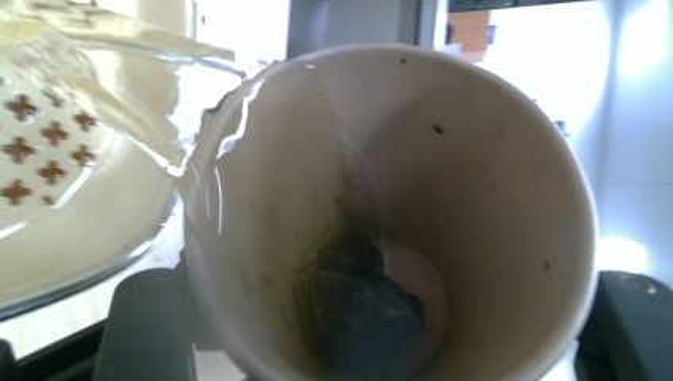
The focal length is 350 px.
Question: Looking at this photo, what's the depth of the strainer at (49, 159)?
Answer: 0.11 m, roughly.

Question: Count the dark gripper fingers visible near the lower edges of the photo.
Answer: There are two dark gripper fingers.

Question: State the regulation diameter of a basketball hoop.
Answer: 18 inches (about 46 cm)

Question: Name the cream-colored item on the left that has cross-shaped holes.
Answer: It looks like a strainer or draining basket.

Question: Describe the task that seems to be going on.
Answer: A gripper seems to be holding or moving a beige round container with something dark inside.

